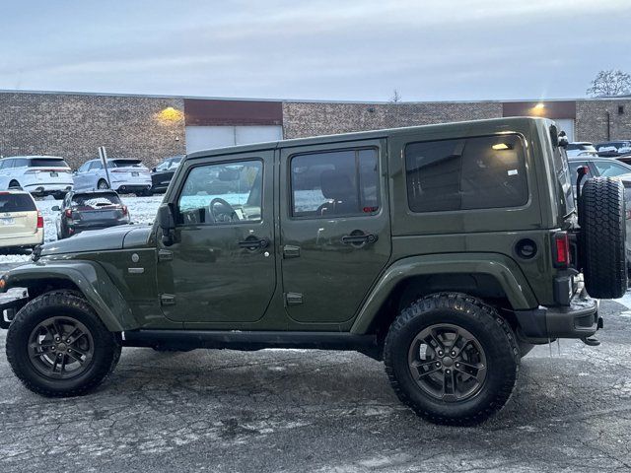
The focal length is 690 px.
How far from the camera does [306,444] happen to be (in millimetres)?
4418

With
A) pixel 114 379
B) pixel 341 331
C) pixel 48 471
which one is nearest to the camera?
pixel 48 471

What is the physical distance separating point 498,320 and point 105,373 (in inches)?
123

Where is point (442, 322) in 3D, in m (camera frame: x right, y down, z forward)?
(0.84, 0.57, 4.62)

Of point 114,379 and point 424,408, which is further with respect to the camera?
point 114,379

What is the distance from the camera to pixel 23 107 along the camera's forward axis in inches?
1499

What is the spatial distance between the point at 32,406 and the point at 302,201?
2646 millimetres

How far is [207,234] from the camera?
5285mm

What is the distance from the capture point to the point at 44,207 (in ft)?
81.4

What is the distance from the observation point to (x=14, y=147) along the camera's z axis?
125 feet

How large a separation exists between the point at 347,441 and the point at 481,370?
996mm

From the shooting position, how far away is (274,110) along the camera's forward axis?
43531 millimetres

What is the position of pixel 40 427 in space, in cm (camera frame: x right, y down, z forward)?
(-194, 135, 491)

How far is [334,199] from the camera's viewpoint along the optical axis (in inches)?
196

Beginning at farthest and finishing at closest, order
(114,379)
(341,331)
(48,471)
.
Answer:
(114,379), (341,331), (48,471)

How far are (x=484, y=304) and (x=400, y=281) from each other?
57 centimetres

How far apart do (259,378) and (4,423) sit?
2006 millimetres

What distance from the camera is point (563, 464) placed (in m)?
4.00

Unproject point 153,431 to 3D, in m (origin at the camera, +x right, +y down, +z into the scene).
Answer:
(-1.11, 1.33, 4.75)

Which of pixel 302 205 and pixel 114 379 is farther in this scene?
pixel 114 379

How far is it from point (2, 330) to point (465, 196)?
20.4 feet

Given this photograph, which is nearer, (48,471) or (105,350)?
(48,471)

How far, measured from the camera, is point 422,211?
15.5 ft
